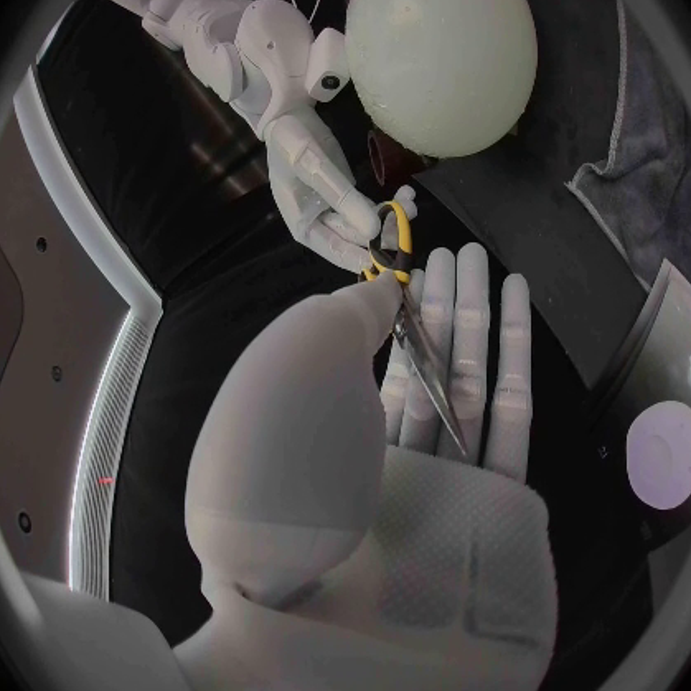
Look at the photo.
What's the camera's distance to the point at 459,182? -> 297 mm
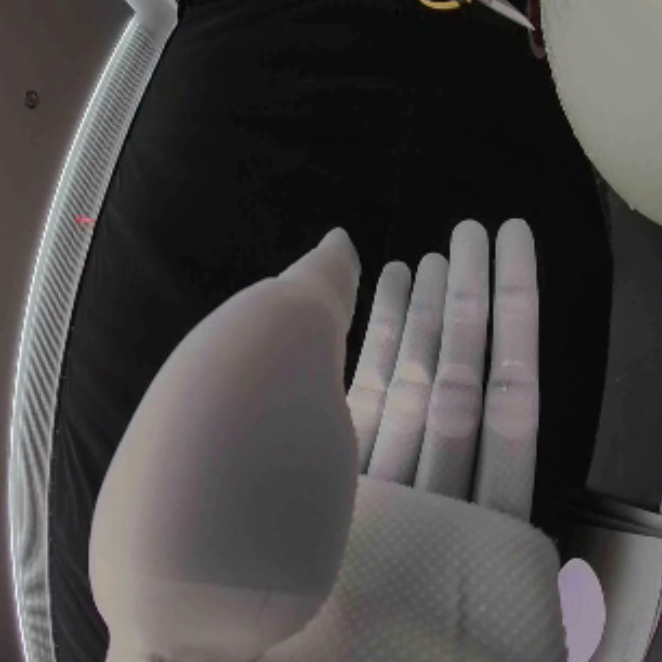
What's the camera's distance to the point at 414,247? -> 608 mm
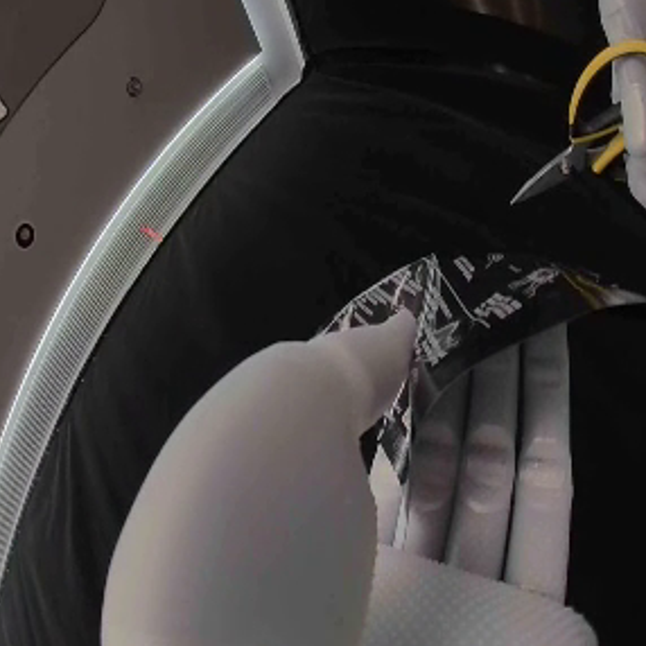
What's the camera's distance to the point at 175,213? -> 1191 mm
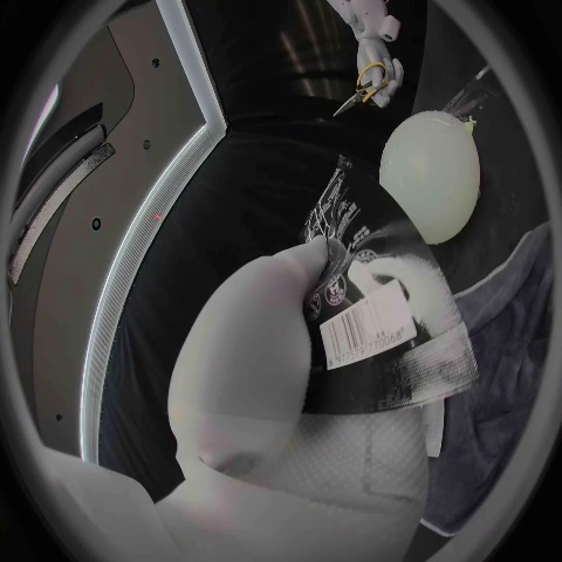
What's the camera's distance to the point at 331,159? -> 893 mm
